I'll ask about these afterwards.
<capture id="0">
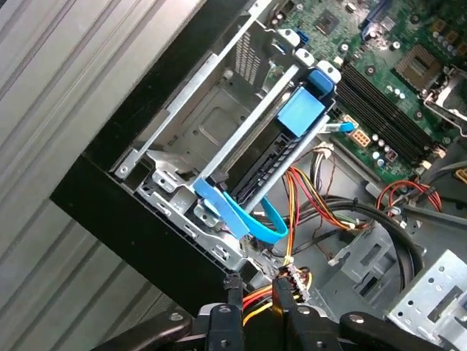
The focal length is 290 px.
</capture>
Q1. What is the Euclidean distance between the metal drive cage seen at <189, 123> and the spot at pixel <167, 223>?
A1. 7.5 in

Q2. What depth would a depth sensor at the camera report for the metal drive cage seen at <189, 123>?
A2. 13.8 in

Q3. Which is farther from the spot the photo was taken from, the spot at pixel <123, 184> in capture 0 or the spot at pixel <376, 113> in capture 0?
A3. The spot at pixel <376, 113> in capture 0

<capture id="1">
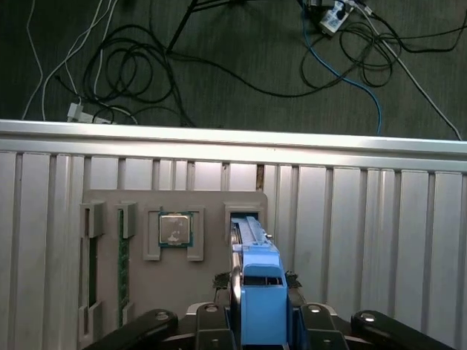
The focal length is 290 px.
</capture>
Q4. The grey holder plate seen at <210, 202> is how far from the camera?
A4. 12.9 in

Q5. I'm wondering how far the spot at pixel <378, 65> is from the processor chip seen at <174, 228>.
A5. 46.7 in

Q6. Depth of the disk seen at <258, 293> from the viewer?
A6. 5.1 in

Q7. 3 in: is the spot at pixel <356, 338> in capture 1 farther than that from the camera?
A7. Yes

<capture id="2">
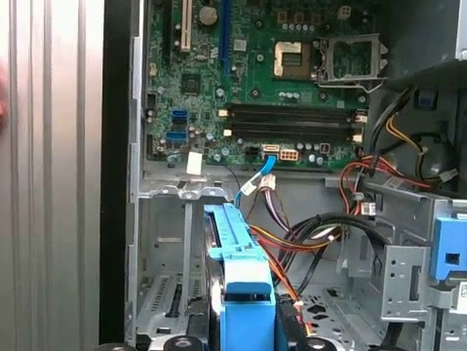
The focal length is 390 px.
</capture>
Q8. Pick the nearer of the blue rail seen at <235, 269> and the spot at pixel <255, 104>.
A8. The blue rail seen at <235, 269>

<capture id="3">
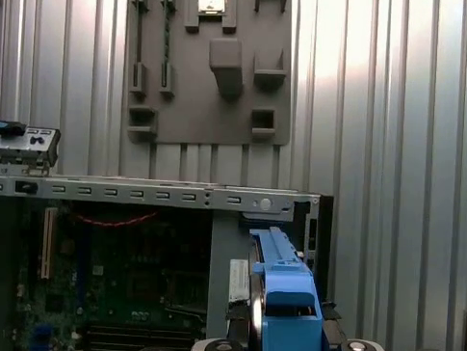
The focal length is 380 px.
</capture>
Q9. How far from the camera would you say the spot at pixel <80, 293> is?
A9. 19.0 in

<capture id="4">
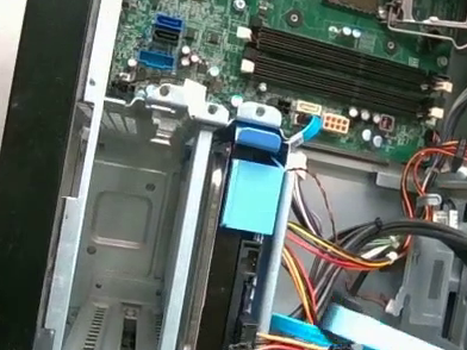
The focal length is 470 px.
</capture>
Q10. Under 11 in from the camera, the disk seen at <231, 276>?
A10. Yes

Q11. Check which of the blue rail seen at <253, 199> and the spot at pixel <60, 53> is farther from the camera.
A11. The blue rail seen at <253, 199>

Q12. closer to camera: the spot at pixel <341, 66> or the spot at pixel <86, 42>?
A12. The spot at pixel <86, 42>

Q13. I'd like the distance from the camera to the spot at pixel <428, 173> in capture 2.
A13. 18.0 in

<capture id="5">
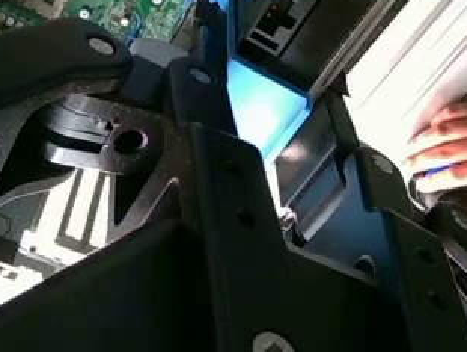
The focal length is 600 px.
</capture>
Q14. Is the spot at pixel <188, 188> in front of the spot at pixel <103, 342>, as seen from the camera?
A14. No

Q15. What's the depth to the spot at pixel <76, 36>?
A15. 4.1 in

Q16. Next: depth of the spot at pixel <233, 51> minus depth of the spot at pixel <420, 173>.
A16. -15.9 in

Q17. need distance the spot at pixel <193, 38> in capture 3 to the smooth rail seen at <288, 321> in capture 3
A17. 17.0 in

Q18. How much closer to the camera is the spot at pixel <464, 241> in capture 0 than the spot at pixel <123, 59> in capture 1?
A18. 37.6 in

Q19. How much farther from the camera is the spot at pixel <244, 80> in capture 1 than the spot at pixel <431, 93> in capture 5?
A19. 25.8 in

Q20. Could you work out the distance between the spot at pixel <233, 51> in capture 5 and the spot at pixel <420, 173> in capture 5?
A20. 17.3 in

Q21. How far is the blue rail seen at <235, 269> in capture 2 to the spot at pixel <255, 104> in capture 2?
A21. 12.0 in

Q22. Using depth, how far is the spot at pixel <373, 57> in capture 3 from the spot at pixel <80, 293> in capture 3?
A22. 18.8 in

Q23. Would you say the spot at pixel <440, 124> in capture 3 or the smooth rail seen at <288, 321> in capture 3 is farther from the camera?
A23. The spot at pixel <440, 124> in capture 3

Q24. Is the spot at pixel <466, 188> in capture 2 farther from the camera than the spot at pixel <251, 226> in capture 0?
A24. Yes

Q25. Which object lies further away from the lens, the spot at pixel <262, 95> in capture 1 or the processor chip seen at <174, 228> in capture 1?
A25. The spot at pixel <262, 95> in capture 1

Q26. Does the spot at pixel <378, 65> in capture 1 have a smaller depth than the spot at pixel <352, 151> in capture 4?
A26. No

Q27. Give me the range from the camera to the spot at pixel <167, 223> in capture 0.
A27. 7.2 in

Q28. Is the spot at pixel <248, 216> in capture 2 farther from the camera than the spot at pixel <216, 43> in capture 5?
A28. Yes

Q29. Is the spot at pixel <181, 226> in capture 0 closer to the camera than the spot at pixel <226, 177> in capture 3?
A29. Yes

